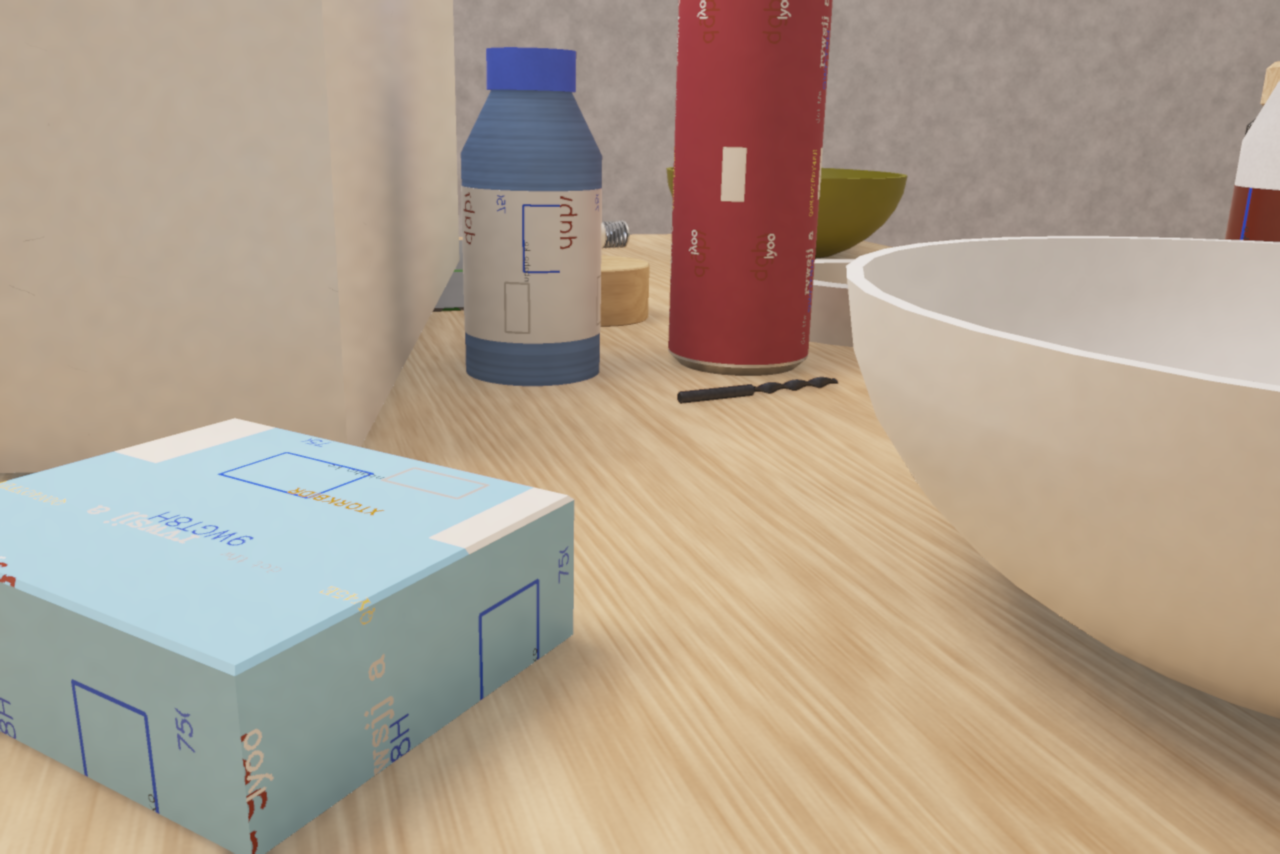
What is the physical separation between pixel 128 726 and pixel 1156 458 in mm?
133

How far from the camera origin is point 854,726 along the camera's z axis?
163 millimetres

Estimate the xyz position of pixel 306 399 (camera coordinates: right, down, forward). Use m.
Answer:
(-0.083, -0.007, 0.262)

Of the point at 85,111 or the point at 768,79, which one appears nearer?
the point at 85,111

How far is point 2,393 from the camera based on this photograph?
10.04 inches

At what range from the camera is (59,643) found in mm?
141

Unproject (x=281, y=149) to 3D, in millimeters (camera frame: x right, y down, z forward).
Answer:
(-83, -64, 245)

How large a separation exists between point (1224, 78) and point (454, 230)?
3.45 meters

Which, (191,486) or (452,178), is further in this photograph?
(452,178)

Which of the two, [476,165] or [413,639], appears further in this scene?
[476,165]

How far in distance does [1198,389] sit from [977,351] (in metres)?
0.03

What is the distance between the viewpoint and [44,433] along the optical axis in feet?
0.85

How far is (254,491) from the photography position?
0.18 metres

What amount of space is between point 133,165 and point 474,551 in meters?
0.15

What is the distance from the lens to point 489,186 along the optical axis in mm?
346

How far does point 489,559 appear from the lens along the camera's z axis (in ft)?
0.53

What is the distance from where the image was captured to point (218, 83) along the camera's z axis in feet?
0.79
